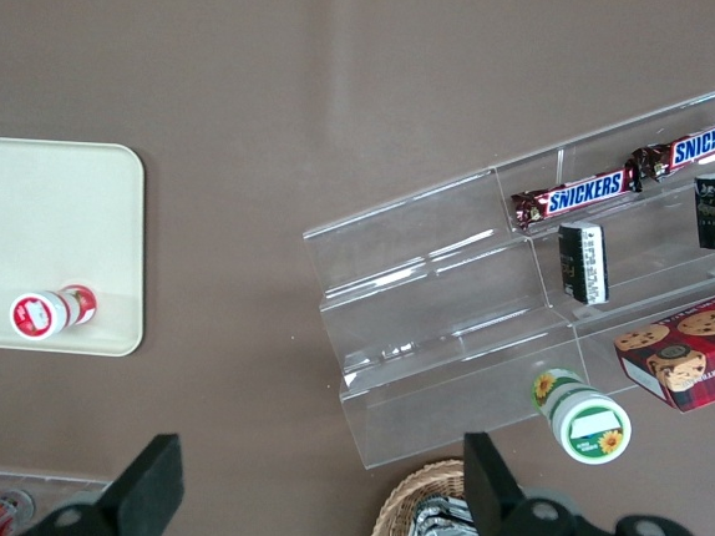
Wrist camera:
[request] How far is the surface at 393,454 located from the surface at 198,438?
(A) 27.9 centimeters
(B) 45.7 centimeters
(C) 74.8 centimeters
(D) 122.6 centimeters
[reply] (A) 27.9 centimeters
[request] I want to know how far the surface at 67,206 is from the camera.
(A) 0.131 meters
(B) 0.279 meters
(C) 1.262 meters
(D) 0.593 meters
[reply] (D) 0.593 meters
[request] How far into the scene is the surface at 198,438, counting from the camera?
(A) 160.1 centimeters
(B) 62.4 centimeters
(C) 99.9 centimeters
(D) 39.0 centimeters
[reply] (B) 62.4 centimeters
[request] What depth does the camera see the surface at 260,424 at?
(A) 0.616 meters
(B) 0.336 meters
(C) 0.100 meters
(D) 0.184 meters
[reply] (A) 0.616 meters
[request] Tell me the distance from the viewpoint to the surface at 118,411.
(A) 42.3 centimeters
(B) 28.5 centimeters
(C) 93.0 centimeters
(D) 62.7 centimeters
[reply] (D) 62.7 centimeters
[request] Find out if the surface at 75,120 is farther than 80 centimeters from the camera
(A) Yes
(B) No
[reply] (B) No
